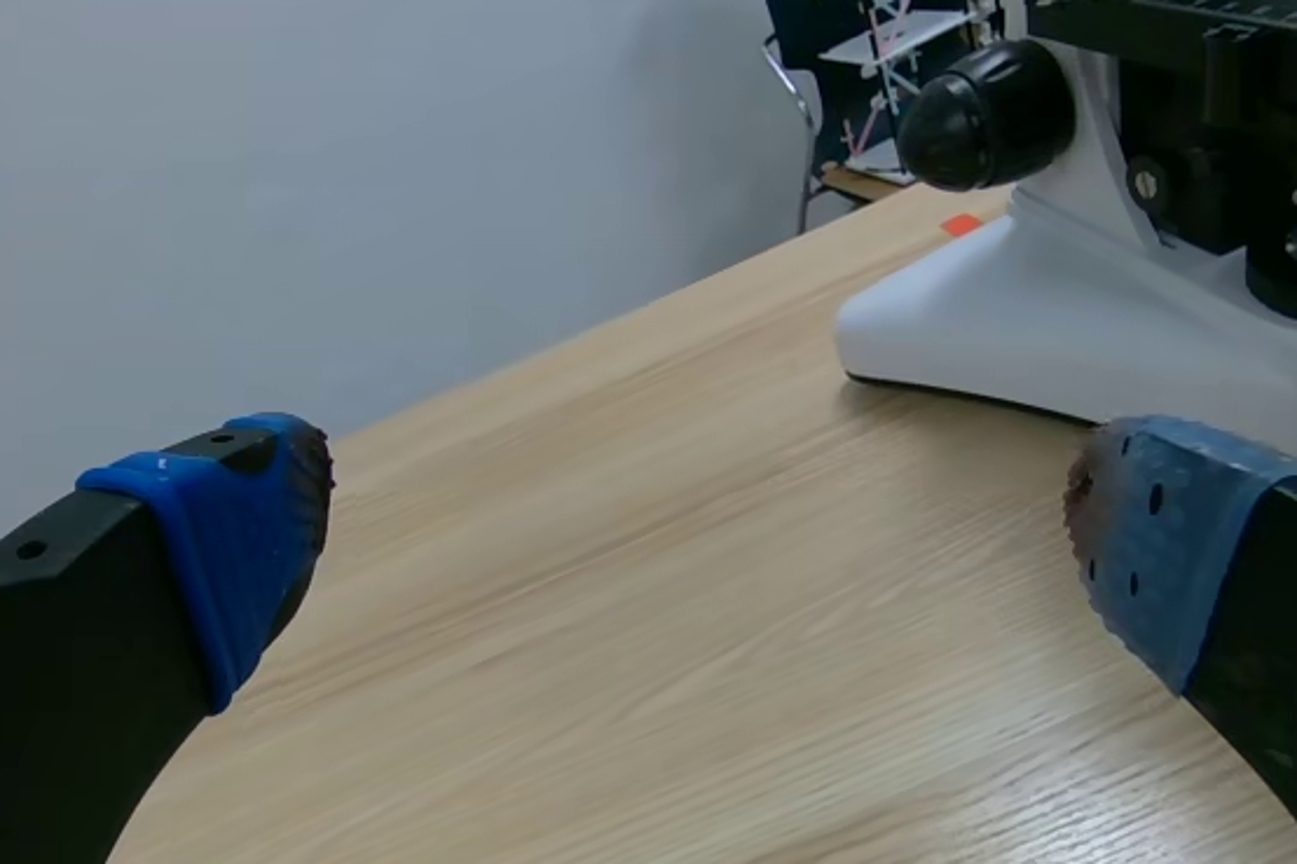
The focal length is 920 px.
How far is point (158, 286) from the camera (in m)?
1.127
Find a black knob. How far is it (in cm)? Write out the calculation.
Location: (996, 120)
Edge pixels: (956, 64), (1014, 179)
Size in the image = √((1014 − 956)² + (179 − 64)²) = 129 px
Actual size ≈ 5.0 cm
Depth = focal length × actual size ÷ size in the image = 920 × 5.0 ÷ 129 = 35.7 cm
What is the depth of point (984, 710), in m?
0.309
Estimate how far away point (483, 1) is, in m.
1.239
